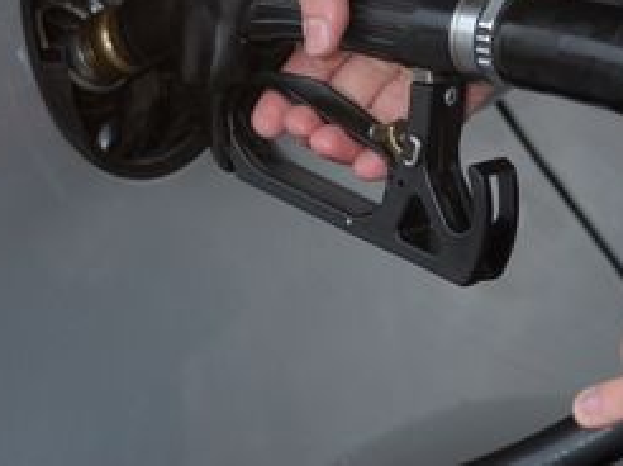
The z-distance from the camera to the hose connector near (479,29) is 140 centimeters.
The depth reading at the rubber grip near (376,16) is 148 centimeters.
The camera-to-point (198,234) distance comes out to 156 centimeters.
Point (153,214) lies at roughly 154 centimeters from the camera.
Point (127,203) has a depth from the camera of 153 centimeters.
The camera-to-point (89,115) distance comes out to 156 centimeters.
